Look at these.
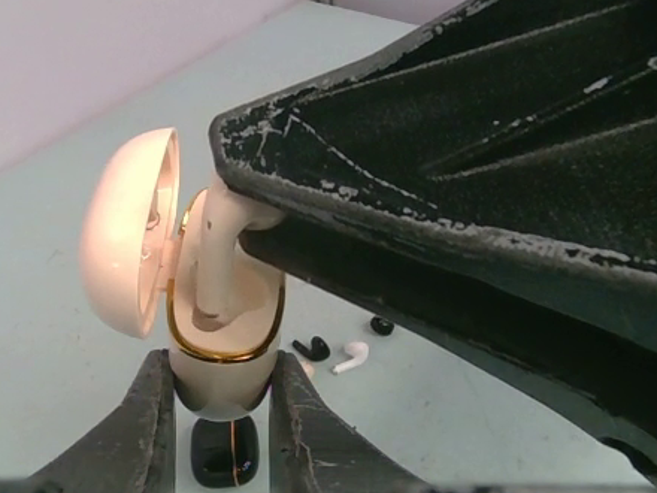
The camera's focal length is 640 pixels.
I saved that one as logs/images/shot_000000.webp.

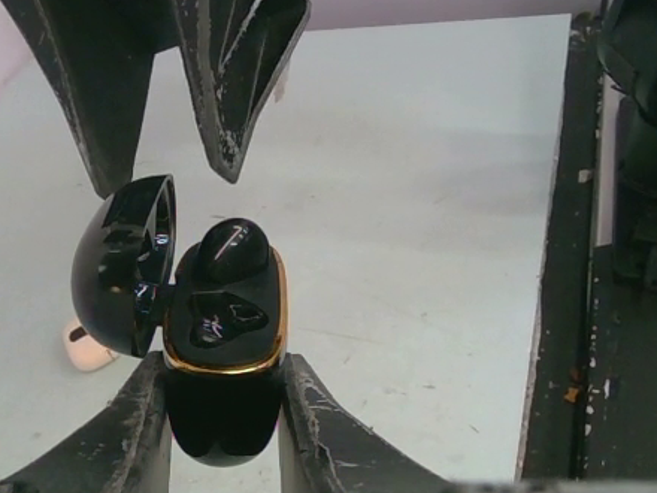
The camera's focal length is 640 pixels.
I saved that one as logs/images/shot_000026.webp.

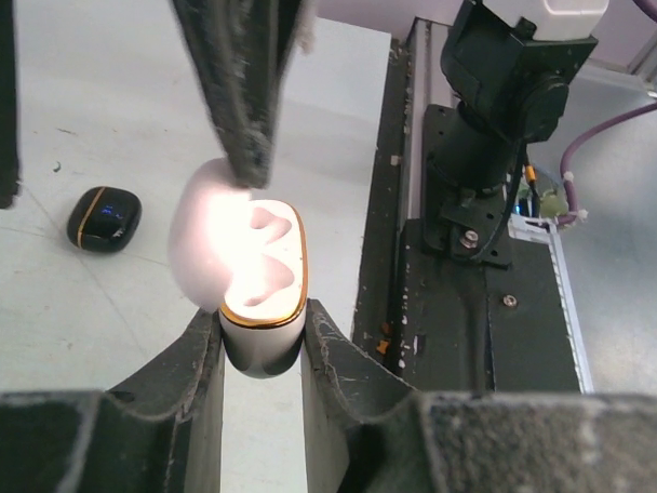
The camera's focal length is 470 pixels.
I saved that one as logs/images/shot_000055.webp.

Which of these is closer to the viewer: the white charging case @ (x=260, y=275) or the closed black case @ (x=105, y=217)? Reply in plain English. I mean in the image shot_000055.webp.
Of the white charging case @ (x=260, y=275) and the closed black case @ (x=105, y=217), nearest the camera position is the white charging case.
